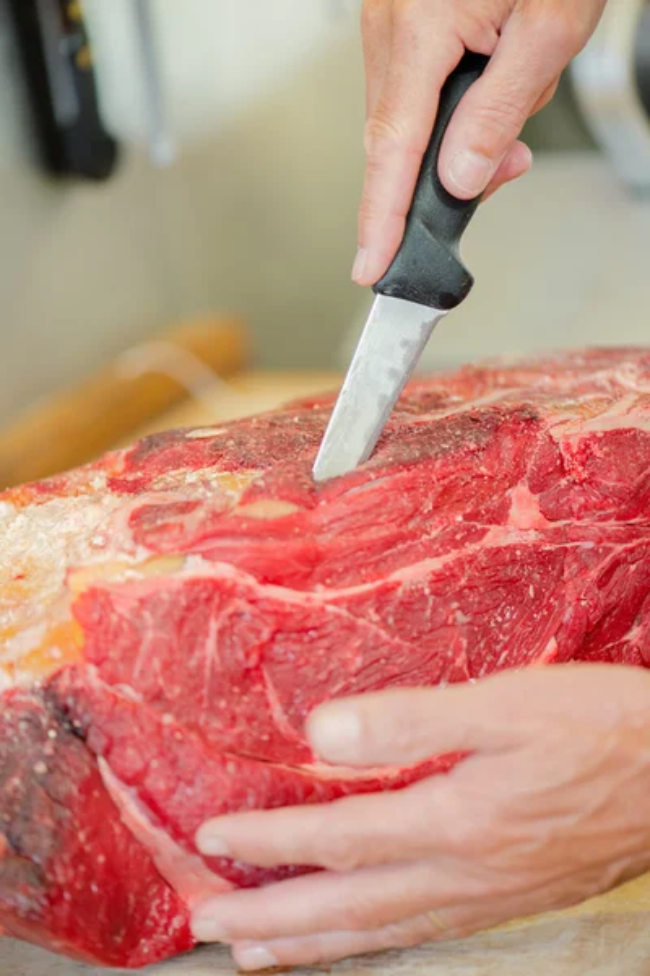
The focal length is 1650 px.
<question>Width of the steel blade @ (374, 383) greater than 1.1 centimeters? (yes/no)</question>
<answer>yes</answer>
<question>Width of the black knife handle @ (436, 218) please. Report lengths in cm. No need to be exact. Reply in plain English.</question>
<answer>Measured across, the black knife handle @ (436, 218) comes to 3 centimeters.</answer>
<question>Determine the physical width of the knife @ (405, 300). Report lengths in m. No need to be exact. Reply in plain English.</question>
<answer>To fit around the knife @ (405, 300), the fingers should spread 0.03 meters.</answer>
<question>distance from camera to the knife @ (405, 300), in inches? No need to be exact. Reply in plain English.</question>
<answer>In camera coordinates, the knife @ (405, 300) has a depth of 29 inches.</answer>
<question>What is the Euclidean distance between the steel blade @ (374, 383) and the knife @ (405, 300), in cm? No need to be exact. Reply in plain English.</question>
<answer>Straight-line distance, the steel blade @ (374, 383) to the knife @ (405, 300): 4 centimeters.</answer>
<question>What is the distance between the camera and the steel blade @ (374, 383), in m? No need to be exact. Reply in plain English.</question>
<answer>Relative to the camera, the steel blade @ (374, 383) sits at a depth of 0.74 meters.</answer>
